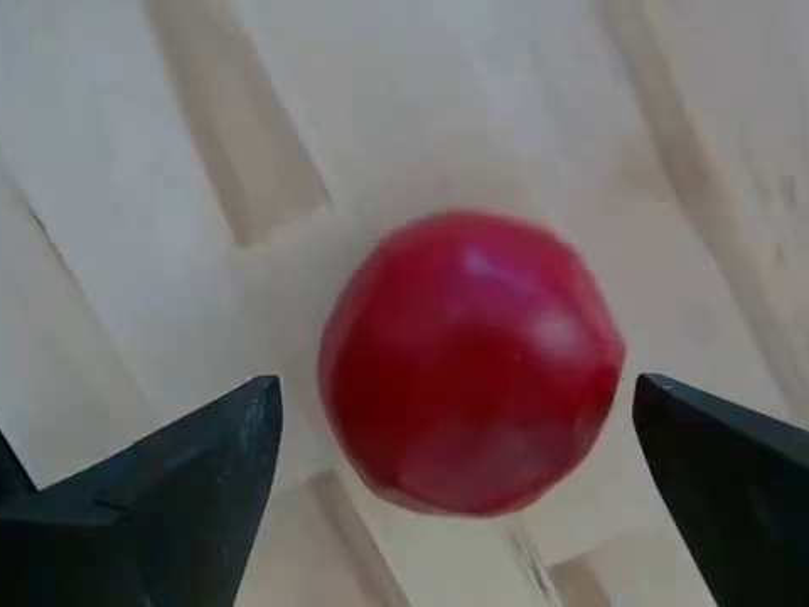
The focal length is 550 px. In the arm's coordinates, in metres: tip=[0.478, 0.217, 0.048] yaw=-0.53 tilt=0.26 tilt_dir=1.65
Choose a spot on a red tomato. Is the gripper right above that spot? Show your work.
Red tomato: pixel (471, 346)
Going straight down, the gripper lands at: (469, 398)
Offset right in the image ≈ 0.001 m
Offset up in the image ≈ 0.014 m
Image right, in the arm's axes = (cos(yaw), sin(yaw)) = (cos(-0.53), sin(-0.53)) = (0.863, -0.506)
Image up, in the arm's axes = (-sin(yaw), cos(yaw)) = (0.506, 0.863)
Move = offset right × image right + offset up × image up = 0.001 × (0.863, -0.506) + 0.014 × (0.506, 0.863) = (0.008, 0.012) m
Goal = tip + move = (0.478, 0.217) + (0.008, 0.012) = (0.486, 0.229) m
Distance to move = √(0.008² + 0.012²) = 0.014 m
Lined up (within 0.02 m)? 0.014 < 0.02, so yes
